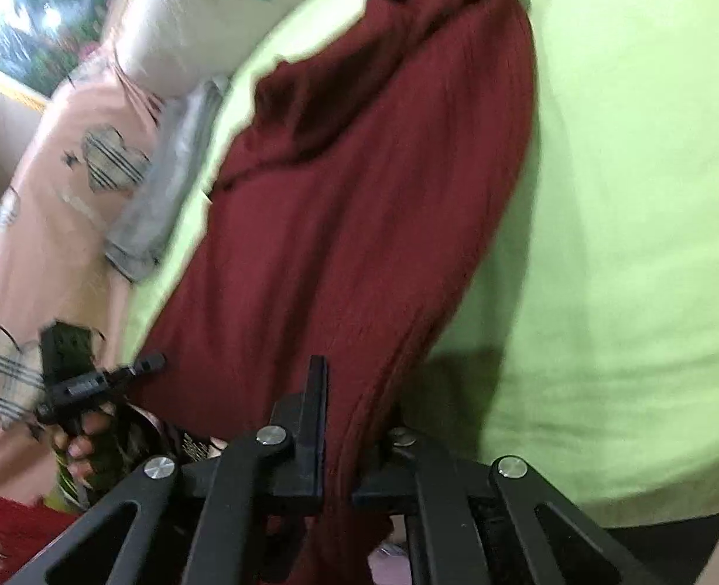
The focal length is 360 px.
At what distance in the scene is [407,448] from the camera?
8.0 cm

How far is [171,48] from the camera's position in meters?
0.626

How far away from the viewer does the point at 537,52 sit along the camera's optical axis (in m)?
0.132

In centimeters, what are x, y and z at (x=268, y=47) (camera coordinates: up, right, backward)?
(50.2, -17.9, -59.2)

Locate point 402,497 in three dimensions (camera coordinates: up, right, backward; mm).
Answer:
(-46, 10, -70)

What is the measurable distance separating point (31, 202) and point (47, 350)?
0.519 m

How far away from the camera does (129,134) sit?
752mm

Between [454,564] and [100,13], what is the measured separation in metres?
1.437

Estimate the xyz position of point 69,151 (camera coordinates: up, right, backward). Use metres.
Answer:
(0.331, -0.692, -0.596)

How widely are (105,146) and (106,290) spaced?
14.93 inches

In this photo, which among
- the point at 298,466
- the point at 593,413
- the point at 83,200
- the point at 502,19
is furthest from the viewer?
the point at 83,200

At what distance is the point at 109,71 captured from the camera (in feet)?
2.278

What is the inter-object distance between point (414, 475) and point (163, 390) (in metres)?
0.286

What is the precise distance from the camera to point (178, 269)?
0.520m

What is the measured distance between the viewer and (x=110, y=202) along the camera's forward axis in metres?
0.712

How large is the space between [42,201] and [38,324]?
0.909 feet

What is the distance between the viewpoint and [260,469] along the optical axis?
0.230ft

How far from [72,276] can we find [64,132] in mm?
379

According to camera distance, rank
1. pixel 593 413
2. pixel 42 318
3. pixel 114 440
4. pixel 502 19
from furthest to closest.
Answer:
pixel 42 318 → pixel 114 440 → pixel 502 19 → pixel 593 413

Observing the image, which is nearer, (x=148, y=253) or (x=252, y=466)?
(x=252, y=466)

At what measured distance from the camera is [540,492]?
62mm

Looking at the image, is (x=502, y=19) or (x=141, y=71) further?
(x=141, y=71)

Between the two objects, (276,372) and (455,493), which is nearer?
(455,493)
